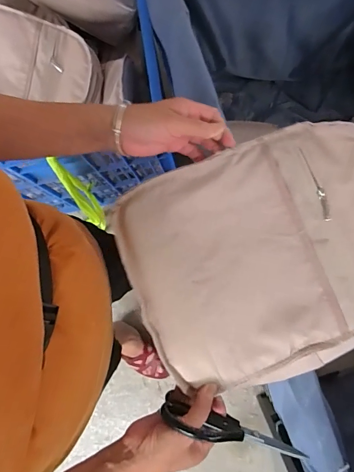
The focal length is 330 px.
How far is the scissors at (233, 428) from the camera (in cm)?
40.1
